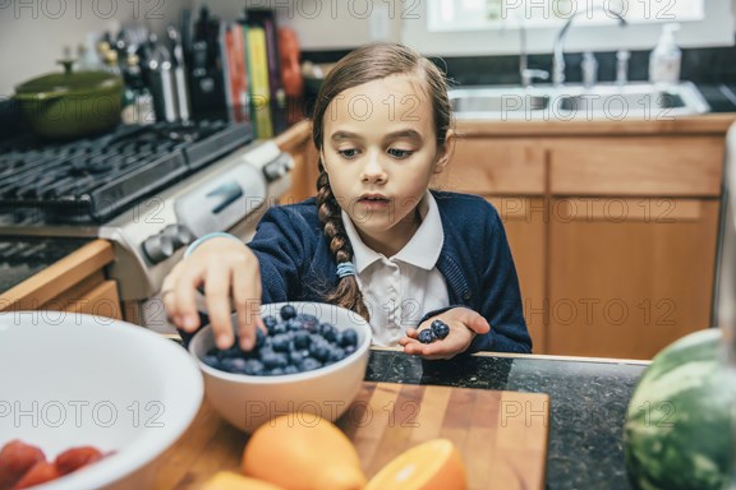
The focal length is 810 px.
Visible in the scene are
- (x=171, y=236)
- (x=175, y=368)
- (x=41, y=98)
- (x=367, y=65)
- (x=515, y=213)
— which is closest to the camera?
(x=175, y=368)

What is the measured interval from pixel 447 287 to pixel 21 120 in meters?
1.50

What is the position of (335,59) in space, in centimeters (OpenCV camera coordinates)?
(-12, -70, 307)

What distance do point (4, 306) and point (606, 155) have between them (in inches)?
66.7

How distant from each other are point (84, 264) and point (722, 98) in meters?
1.95

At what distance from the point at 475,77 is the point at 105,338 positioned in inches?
95.9

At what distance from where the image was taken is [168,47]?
9.30 ft

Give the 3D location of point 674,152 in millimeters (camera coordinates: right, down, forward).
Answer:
(854, -259, 2261)

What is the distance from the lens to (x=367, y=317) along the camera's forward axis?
1223 mm

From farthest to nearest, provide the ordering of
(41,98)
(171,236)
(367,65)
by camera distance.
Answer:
(41,98) > (171,236) > (367,65)

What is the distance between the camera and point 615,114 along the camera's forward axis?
235 centimetres

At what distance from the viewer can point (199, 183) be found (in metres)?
1.78

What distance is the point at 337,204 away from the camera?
4.10 feet

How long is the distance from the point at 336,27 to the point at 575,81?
90 centimetres

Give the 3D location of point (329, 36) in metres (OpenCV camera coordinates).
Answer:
(-0.15, -0.79, 3.06)

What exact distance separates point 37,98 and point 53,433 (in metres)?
1.50

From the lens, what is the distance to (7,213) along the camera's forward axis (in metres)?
1.57

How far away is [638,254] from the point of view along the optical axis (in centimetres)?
237

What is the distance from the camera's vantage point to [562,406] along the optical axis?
77 centimetres

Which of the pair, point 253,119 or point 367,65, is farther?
point 253,119

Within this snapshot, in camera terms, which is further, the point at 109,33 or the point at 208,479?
the point at 109,33

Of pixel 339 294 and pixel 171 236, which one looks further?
pixel 171 236

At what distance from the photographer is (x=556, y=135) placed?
7.61ft
